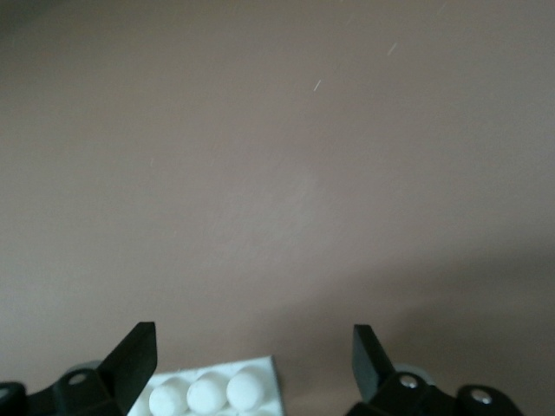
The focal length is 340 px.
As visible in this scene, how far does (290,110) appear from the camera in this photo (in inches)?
10.39

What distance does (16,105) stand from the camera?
345 mm

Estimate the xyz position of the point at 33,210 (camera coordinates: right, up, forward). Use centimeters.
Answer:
(-24.1, -0.1, 32.5)

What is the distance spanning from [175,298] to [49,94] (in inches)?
9.66

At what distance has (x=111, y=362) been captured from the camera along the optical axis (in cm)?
11.6

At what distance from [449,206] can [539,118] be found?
8.0 cm

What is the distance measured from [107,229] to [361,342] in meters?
0.26

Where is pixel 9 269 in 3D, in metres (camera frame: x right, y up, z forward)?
(-0.266, -0.059, 0.327)

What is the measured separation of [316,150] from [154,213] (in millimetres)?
147

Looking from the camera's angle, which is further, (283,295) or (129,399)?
(283,295)

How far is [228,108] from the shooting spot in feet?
0.92

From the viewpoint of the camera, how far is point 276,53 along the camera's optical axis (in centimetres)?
27.2

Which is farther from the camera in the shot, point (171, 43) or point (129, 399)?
point (171, 43)

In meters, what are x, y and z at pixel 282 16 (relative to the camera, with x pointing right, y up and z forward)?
(0.002, 0.158, 0.273)

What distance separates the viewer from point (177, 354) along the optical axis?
0.27 meters

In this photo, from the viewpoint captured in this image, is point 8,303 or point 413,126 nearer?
point 413,126

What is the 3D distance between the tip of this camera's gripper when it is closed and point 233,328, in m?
0.10

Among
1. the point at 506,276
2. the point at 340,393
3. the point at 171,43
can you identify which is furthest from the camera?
the point at 171,43

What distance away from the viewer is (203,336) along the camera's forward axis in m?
0.27

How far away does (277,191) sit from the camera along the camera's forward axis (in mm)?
261

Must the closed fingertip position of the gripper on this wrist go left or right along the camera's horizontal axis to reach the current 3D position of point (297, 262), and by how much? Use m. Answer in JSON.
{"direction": "right", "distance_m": 0.024}

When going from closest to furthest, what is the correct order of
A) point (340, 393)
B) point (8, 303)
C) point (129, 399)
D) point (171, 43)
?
point (129, 399)
point (340, 393)
point (171, 43)
point (8, 303)

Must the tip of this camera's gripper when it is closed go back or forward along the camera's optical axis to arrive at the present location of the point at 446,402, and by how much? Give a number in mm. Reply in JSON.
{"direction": "back", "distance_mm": 63}

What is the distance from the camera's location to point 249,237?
0.26 m

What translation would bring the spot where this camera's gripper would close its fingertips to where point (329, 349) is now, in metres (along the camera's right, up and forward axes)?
(0.047, -0.041, 0.075)

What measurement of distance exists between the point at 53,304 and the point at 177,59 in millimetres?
252

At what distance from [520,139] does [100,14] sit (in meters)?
0.38
